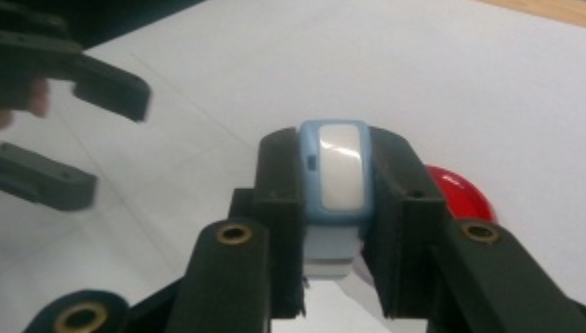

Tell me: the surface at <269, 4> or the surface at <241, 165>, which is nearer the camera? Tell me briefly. I'd say the surface at <241, 165>.
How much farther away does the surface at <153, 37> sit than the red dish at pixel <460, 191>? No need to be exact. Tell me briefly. 22 centimeters, approximately.
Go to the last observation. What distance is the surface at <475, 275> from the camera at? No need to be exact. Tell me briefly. 6 centimeters.
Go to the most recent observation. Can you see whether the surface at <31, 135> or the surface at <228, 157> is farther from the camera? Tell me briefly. The surface at <31, 135> is farther.
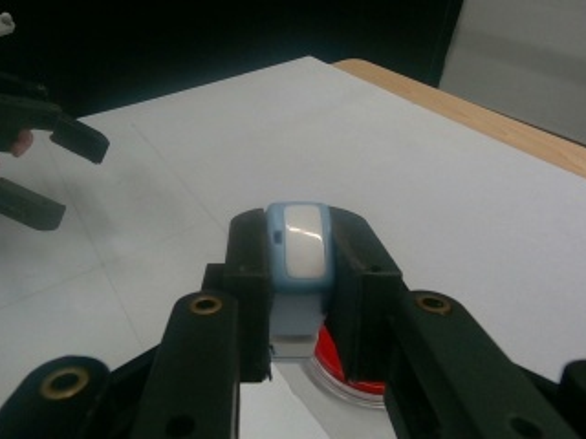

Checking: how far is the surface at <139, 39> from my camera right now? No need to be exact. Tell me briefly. 58 centimeters, roughly.
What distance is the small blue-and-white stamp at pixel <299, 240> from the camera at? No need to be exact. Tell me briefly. It's 9 centimeters away.
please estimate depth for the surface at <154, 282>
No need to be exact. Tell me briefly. 27 centimeters or so.
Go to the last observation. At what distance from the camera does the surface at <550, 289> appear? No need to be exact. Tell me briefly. Maybe 28 centimeters.
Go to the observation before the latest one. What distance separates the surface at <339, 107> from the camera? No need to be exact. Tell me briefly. Somewhere near 34 centimeters.
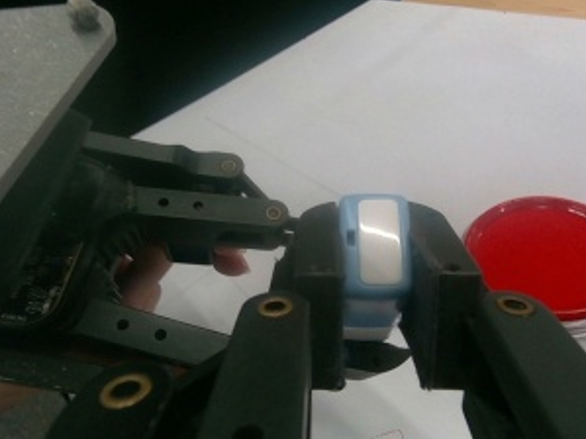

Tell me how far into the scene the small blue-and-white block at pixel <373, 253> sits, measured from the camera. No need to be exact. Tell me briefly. Somewhere near 9 centimeters.
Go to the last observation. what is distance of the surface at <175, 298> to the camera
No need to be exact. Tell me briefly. I'd say 28 centimeters.
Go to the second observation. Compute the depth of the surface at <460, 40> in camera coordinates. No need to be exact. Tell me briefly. Around 158 centimeters.
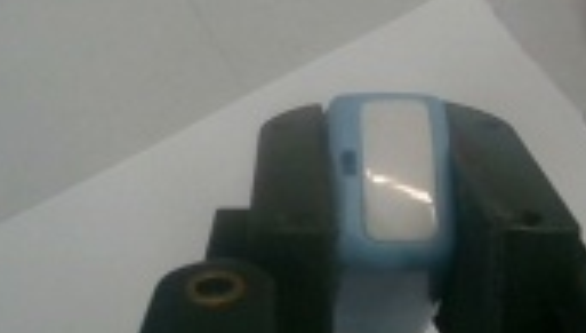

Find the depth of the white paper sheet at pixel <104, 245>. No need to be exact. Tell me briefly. The white paper sheet at pixel <104, 245> sits about 16 centimeters away.
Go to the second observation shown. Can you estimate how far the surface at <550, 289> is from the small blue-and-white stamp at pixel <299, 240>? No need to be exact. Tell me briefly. Estimated: 25 centimeters.
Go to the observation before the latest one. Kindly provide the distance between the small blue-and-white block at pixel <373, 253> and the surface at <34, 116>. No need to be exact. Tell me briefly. Around 7 centimeters, point to point.
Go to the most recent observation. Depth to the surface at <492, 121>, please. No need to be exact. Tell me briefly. 10 centimeters.
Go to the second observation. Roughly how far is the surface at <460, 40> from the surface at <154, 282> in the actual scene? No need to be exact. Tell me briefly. Roughly 166 centimeters in a straight line.
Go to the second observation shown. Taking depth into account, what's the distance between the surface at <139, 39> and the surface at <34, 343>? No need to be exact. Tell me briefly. I get 50 centimeters.
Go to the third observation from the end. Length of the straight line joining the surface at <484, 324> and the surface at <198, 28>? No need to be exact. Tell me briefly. ~62 centimeters
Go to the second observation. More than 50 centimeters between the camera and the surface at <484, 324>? no
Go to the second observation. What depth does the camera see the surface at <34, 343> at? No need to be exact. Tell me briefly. Roughly 23 centimeters from the viewpoint.
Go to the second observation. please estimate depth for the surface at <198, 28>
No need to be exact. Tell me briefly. The depth is 65 centimeters.
